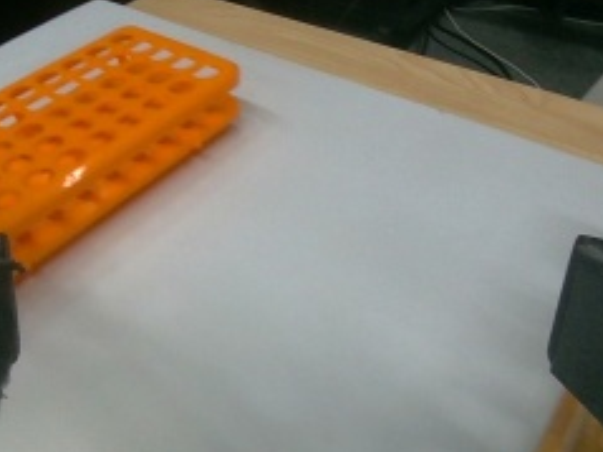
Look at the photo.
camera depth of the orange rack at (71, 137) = 310 mm
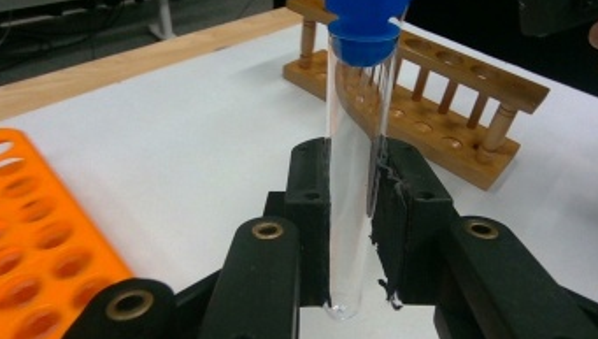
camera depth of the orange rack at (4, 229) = 199 mm
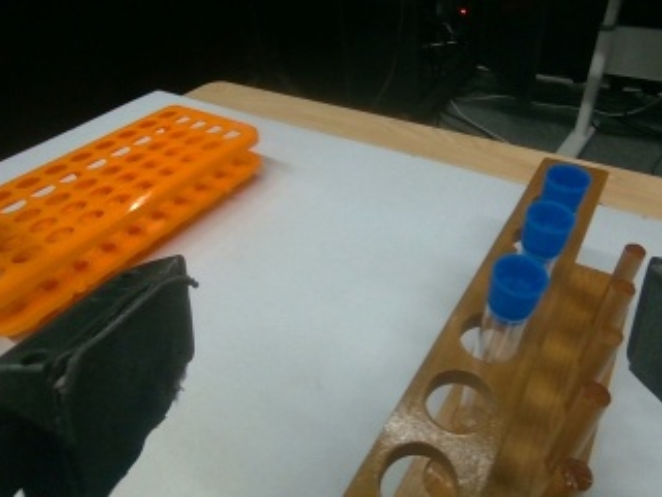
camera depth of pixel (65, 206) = 337 mm
